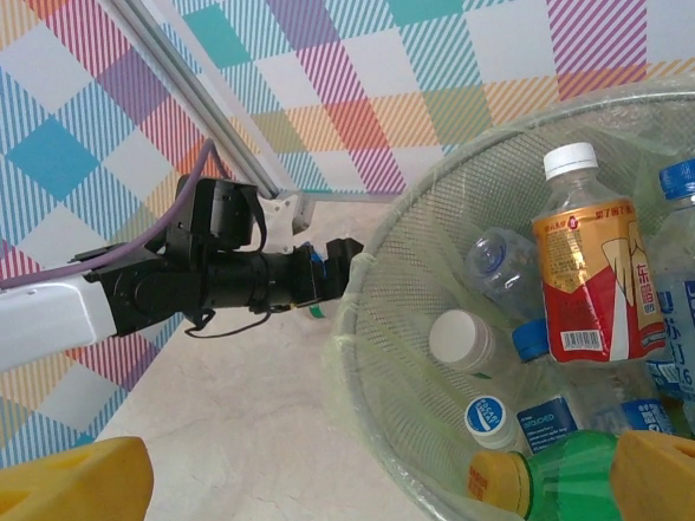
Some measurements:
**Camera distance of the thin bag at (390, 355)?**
about 0.27 m

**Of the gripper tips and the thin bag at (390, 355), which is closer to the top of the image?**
the thin bag at (390, 355)

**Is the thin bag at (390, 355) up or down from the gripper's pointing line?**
down

